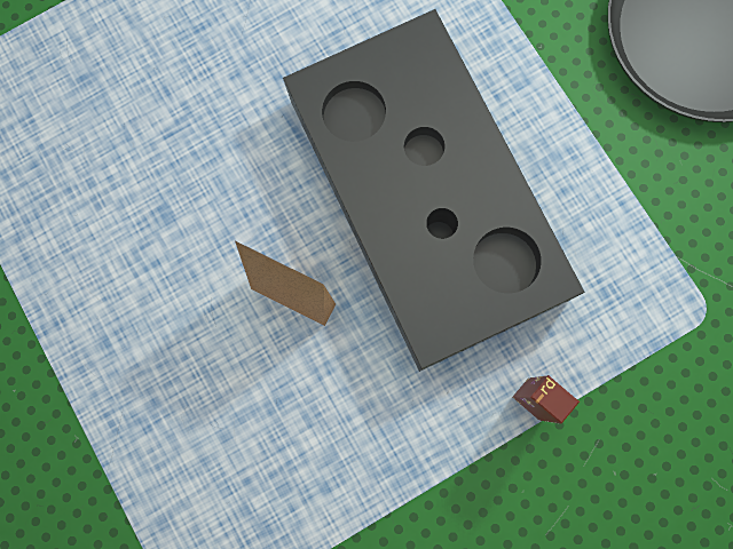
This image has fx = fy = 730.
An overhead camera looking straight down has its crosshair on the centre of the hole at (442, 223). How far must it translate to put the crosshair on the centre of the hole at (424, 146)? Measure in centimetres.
Approximately 4.8 centimetres
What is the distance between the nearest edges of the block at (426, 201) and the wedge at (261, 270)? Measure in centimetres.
Approximately 2.9 centimetres
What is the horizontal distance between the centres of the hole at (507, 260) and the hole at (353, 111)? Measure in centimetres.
Approximately 12.7 centimetres
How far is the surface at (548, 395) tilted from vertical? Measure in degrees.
Approximately 90°
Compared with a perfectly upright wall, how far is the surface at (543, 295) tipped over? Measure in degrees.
Approximately 90°
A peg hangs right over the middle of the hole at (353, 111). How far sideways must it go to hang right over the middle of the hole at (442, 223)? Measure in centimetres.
Approximately 8.7 centimetres
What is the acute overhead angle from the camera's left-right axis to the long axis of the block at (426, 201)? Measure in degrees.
Approximately 65°
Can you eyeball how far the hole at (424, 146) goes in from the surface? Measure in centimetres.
Approximately 1.4 centimetres
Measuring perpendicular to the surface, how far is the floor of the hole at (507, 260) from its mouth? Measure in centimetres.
Approximately 1.6 centimetres
